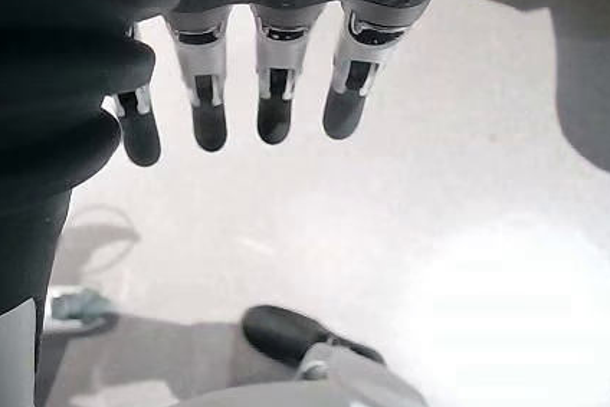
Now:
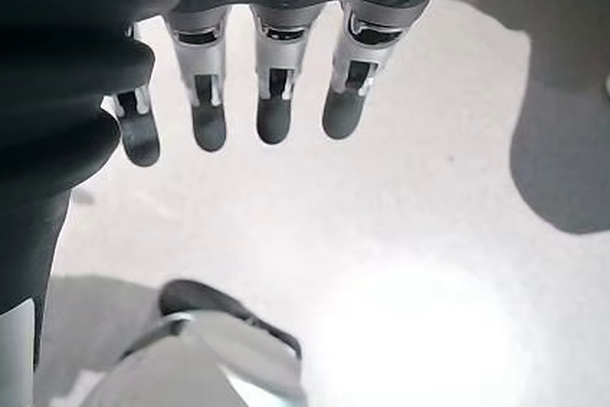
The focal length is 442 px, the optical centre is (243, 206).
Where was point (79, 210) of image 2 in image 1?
[153, 262]
